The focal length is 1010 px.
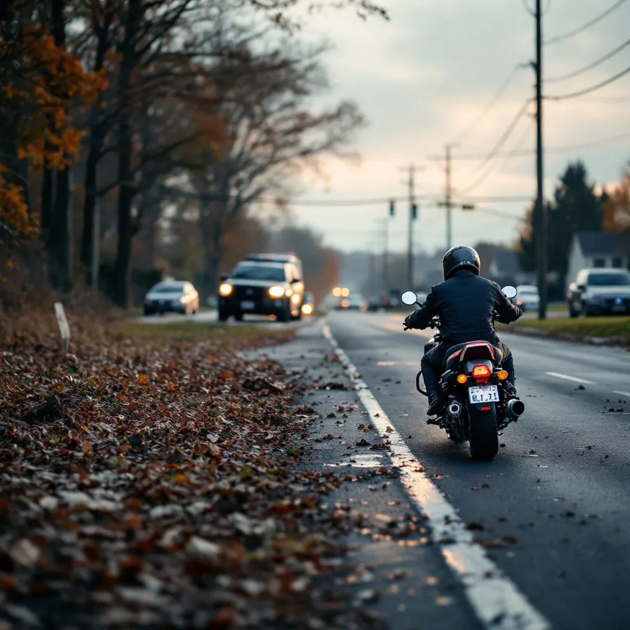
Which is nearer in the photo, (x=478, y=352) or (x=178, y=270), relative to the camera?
(x=478, y=352)

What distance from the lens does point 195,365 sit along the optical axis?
15.4 m

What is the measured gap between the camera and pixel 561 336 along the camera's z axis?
28.3 metres

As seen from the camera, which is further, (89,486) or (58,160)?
(58,160)

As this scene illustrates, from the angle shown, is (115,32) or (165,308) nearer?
(115,32)

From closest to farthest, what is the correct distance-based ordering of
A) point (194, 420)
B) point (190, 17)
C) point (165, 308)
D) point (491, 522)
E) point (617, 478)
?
point (491, 522) → point (617, 478) → point (194, 420) → point (190, 17) → point (165, 308)

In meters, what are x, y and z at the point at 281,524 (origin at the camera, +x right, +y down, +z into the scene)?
(-0.18, 1.12, 5.39)

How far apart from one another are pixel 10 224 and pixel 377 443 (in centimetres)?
1067

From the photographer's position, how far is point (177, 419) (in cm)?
910

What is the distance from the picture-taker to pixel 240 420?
9570 mm

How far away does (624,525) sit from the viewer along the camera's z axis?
552 centimetres

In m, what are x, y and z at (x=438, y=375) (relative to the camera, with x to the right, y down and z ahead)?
(1.04, 0.51, 8.50)

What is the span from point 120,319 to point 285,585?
28007mm

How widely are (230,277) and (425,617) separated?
3119 centimetres

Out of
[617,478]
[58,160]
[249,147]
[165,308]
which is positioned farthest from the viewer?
[249,147]

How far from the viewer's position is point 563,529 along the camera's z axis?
215 inches

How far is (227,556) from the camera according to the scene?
14.9 feet

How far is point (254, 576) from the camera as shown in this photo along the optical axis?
4.39 m

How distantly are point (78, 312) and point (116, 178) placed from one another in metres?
34.3

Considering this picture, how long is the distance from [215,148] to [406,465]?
32.1 m

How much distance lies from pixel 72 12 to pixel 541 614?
2501 centimetres

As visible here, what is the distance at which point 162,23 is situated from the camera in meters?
26.1

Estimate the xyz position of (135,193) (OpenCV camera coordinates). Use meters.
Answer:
(-7.21, -4.88, 40.50)
